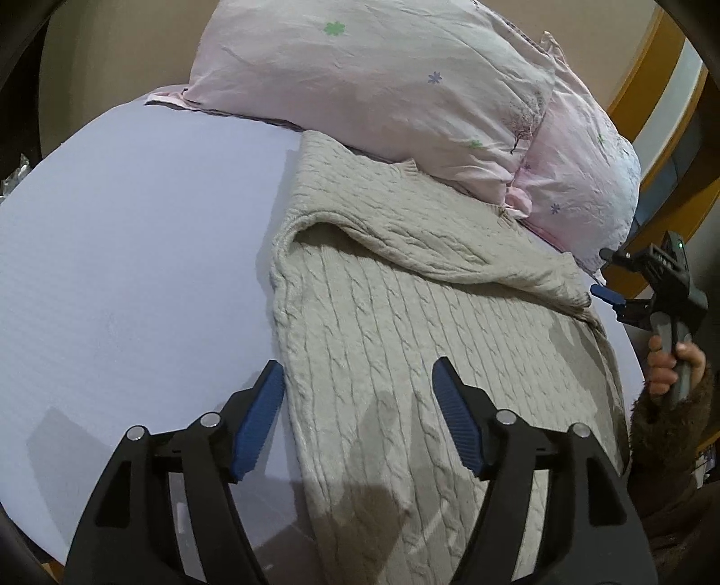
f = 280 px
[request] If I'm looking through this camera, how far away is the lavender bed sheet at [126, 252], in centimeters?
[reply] It's about 11.0 centimeters away.
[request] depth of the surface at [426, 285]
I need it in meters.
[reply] That's 0.188 meters.
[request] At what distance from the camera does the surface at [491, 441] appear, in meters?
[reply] Its depth is about 0.064 meters.
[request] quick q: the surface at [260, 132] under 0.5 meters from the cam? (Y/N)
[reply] Y
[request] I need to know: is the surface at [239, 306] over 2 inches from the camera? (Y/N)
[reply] Y
